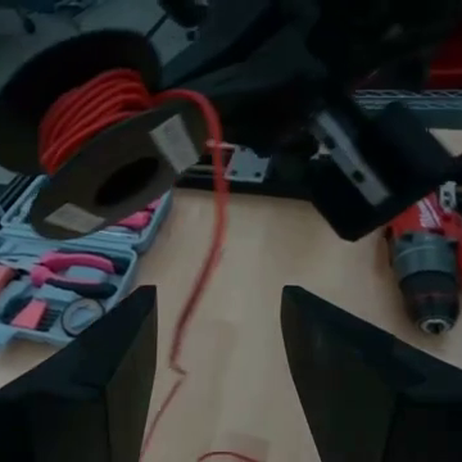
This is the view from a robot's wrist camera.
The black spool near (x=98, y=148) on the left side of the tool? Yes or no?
Yes
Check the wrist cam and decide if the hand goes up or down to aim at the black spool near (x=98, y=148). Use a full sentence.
Seen from the hand camera, aiming at the black spool near (x=98, y=148) calls for a shift up.
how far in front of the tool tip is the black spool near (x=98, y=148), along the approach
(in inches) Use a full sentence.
Only counting the approach direction, the black spool near (x=98, y=148) is forward of the fingertip plane by 1.0 in.
